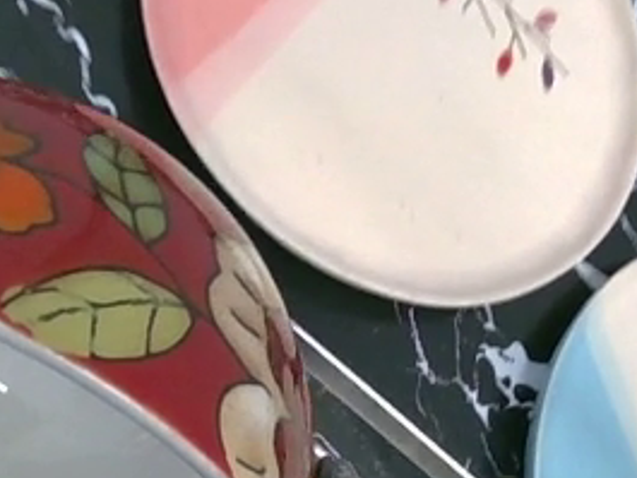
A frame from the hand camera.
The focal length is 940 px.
> From this vantage point, how far off is pixel (414, 222)? Round it.
13in
> I'd like to know the distance between pixel (373, 385) and the bowl at (18, 229). Round it.
9in
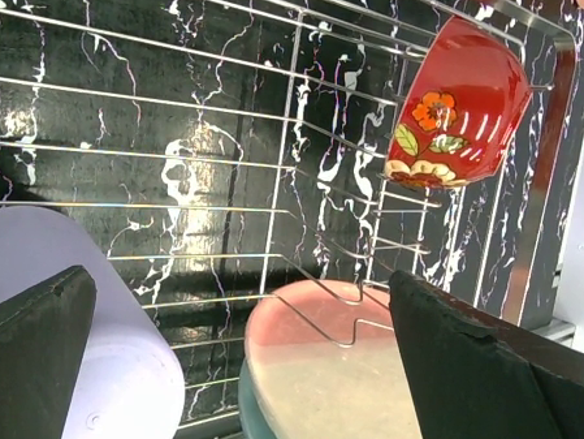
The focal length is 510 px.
> From this vantage point, how far off is pixel (518, 358)? Round it.
3in
> I'd like to know the distance between the lavender cup at (129, 390) and pixel (448, 110). Round it.
9in
